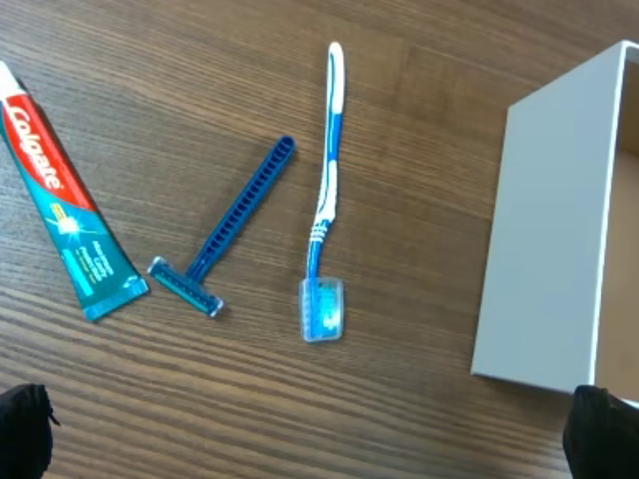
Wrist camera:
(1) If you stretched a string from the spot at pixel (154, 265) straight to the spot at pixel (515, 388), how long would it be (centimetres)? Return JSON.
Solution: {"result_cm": 23.8}
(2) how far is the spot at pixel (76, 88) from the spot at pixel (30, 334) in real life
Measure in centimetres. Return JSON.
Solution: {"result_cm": 13.8}
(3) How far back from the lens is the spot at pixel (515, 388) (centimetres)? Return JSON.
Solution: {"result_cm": 34.8}
